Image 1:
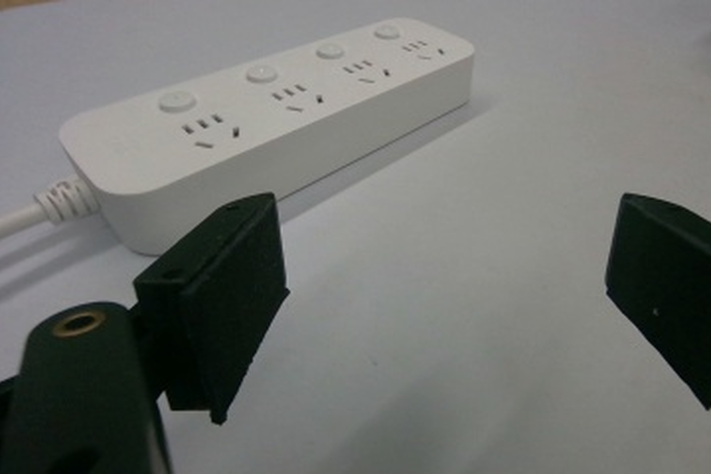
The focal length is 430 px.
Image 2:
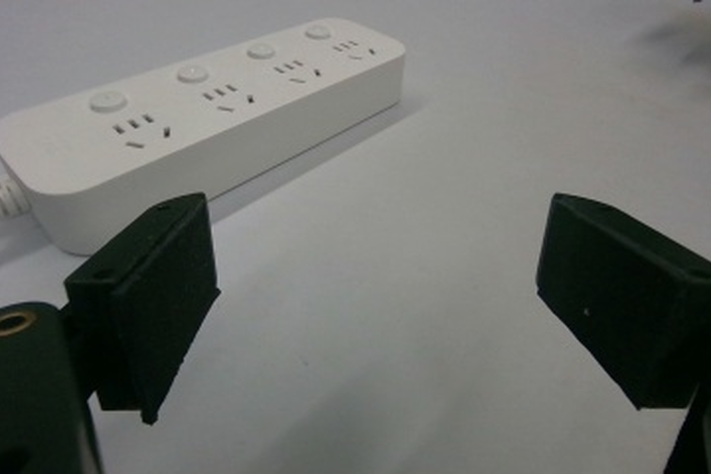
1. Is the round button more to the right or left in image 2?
left
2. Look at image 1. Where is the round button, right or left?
left
